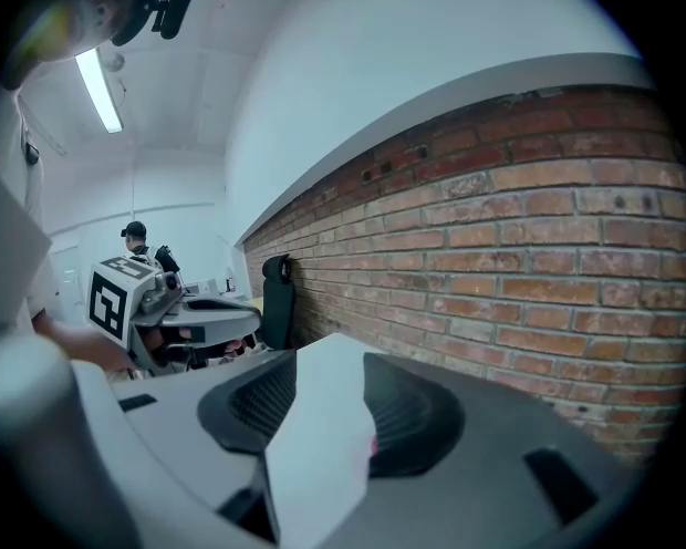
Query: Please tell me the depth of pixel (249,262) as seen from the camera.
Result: 79.5 inches
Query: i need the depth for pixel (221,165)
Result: 75.6 inches
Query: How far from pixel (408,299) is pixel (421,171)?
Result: 14.4 inches
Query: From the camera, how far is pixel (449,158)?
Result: 12.7 inches
